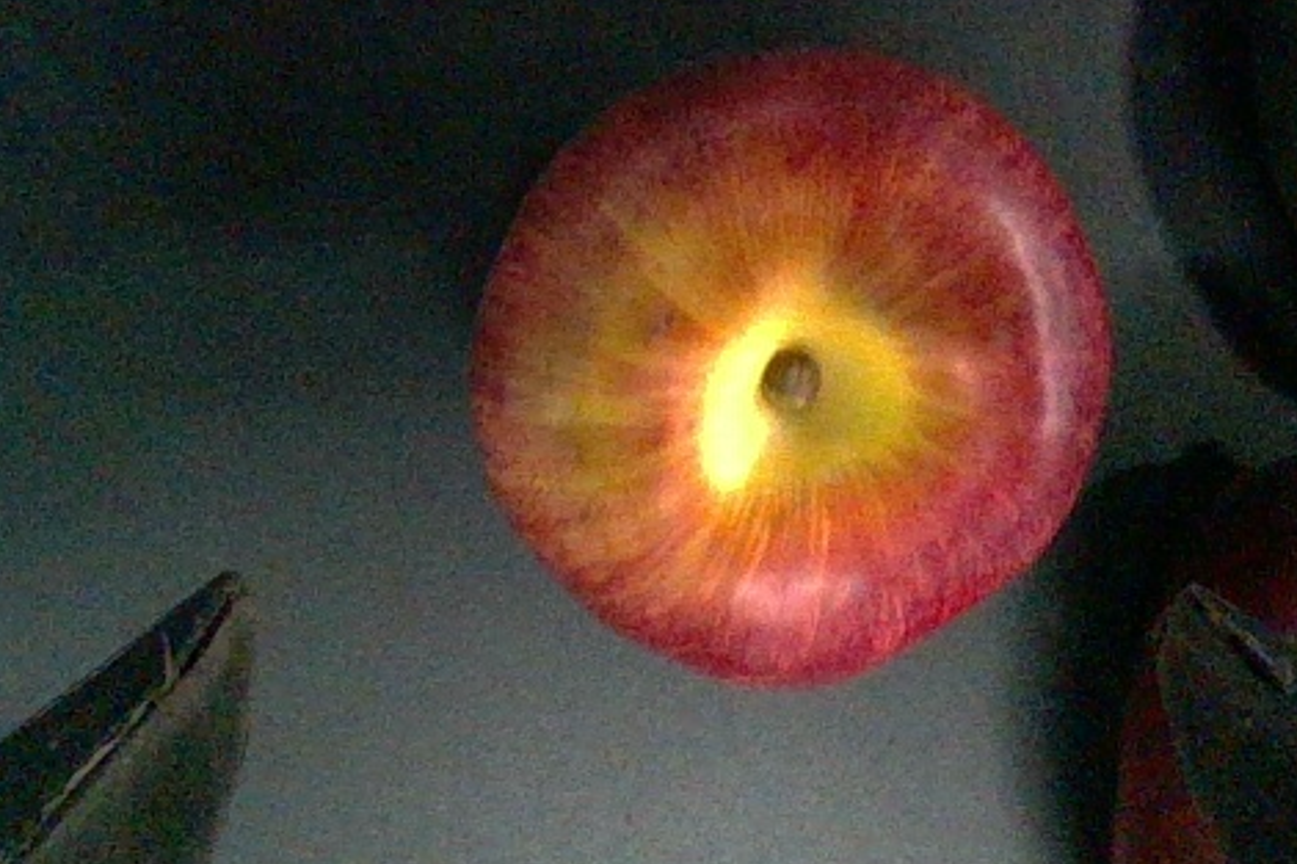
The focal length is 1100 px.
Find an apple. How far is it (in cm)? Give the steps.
Pixel: (790, 368)
Edge pixels: (522, 537), (1054, 181)
Size in the image = √((1054 - 522)² + (537 - 181)²) = 640 px
Actual size ≈ 7.2 cm
Depth = focal length × actual size / size in the image = 1100 × 7.2 / 640 = 12.4 cm
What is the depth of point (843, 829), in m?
0.186
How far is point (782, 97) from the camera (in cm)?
11.7
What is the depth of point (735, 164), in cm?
11.5
